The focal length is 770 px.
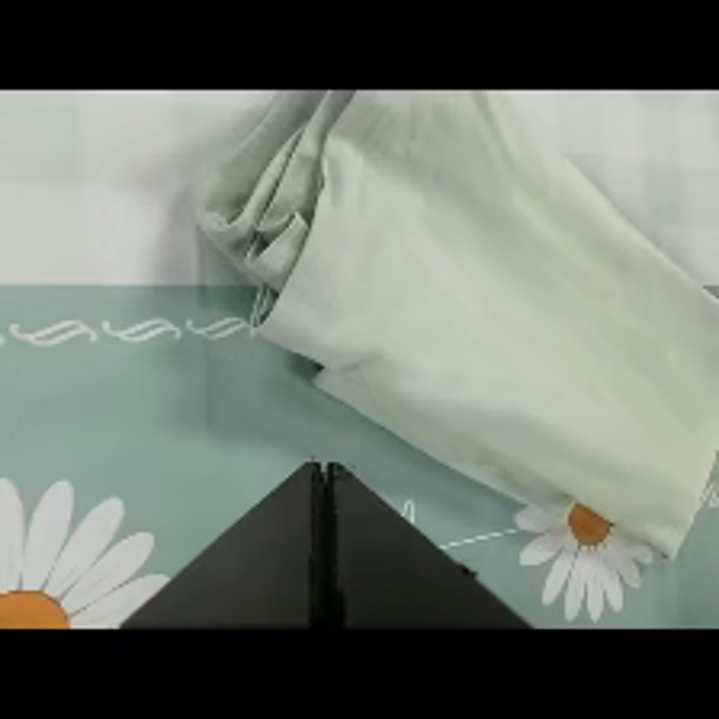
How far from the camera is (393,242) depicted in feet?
1.28

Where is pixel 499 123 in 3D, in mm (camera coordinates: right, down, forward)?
(92, -140, 435)

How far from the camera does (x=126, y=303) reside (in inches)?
12.53

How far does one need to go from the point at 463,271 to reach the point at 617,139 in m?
0.16

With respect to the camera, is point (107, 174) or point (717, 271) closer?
point (107, 174)

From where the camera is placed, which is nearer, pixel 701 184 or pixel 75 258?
pixel 75 258

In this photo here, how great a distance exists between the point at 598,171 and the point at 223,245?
0.855 feet

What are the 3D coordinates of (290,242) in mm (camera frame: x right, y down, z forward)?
(-21, -61, 360)

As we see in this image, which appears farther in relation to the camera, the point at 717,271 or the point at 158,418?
the point at 717,271

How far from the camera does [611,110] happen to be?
0.49 meters

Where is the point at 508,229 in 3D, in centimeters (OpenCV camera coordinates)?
(9.7, -8.0, 43.3)

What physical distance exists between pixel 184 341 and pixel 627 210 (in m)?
0.31

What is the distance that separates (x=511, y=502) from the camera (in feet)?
1.40

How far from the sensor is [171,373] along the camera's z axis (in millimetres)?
326

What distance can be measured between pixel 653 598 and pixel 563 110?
1.002ft

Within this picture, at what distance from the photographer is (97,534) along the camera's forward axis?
0.30 meters

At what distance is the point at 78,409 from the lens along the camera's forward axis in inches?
12.01

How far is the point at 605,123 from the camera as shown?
0.48m

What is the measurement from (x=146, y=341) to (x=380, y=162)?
0.15m

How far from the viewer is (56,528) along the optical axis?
297 mm

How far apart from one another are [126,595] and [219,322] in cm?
12.0
